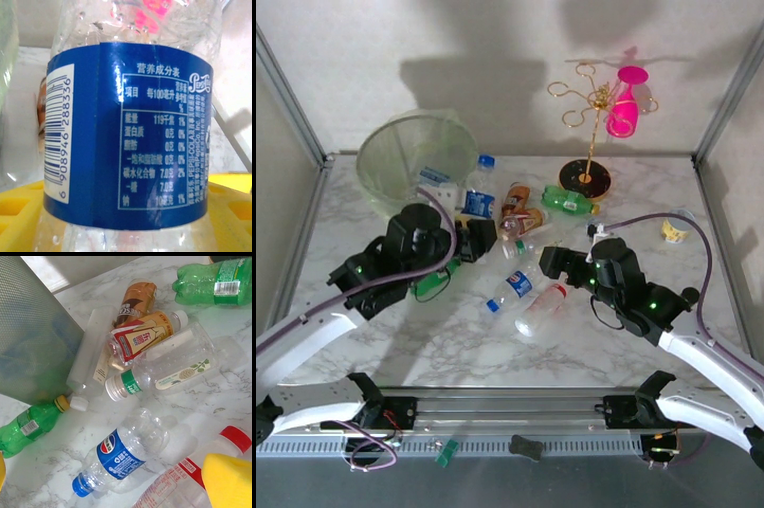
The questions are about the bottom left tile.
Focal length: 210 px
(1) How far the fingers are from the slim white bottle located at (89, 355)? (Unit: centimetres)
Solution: 29.4 centimetres.
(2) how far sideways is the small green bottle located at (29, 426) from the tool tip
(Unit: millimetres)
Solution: Left by 138 millimetres.
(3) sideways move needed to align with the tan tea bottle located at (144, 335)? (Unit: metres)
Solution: Right by 0.059 metres.
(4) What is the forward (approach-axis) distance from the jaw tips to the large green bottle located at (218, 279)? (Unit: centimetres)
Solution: 25.6 centimetres.
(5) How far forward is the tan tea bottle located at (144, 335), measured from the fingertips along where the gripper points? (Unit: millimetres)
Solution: 238 millimetres.
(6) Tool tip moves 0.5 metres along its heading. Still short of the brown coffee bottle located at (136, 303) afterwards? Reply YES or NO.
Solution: NO.
